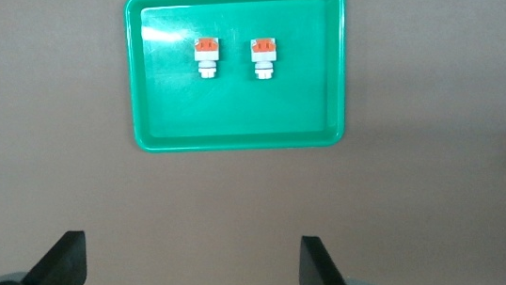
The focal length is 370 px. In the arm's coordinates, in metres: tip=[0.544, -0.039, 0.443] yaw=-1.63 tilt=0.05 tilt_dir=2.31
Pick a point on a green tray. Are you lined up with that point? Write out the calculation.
Green tray: pixel (233, 110)
Going straight down, the gripper lands at: (219, 123)
Offset right in the picture: about 0.024 m
Offset up in the picture: about 0.021 m
Picture right, in the arm's axes = (cos(yaw), sin(yaw)) = (cos(-1.63), sin(-1.63)) = (-0.059, -0.998)
Picture up, in the arm's axes = (-sin(yaw), cos(yaw)) = (0.998, -0.059)
Move = offset right * picture right + offset up * picture up = 0.024 * (-0.059, -0.998) + 0.021 * (0.998, -0.059) = (0.020, -0.025) m
Goal = tip + move = (0.544, -0.039) + (0.020, -0.025) = (0.564, -0.064) m
Length of the move = sqrt(0.020^2 + (-0.025)^2) = 0.032 m
Lined up (within 0.02 m)? 0.032 >= 0.02, so no
